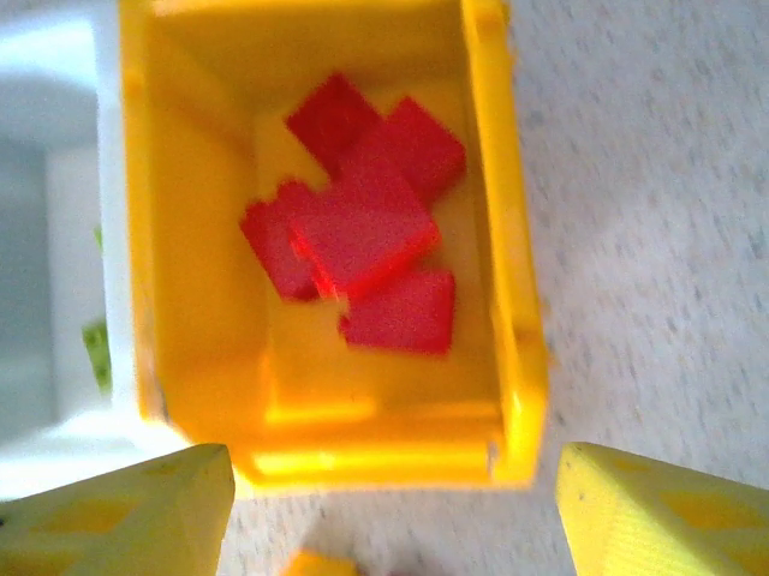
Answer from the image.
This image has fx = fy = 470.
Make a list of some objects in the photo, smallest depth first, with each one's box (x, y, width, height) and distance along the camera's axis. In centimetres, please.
1. red toy brick: [290, 158, 151, 141]; 14.6 cm
2. red toy brick: [339, 271, 116, 83]; 17.4 cm
3. red toy brick: [342, 98, 124, 108]; 17.5 cm
4. yellow plastic bin: [121, 0, 426, 490]; 17.9 cm
5. red toy brick: [240, 181, 78, 120]; 18.5 cm
6. red toy brick: [286, 74, 95, 104]; 19.2 cm
7. green toy brick: [82, 319, 30, 75]; 21.4 cm
8. white plastic bin: [0, 0, 177, 499]; 24.1 cm

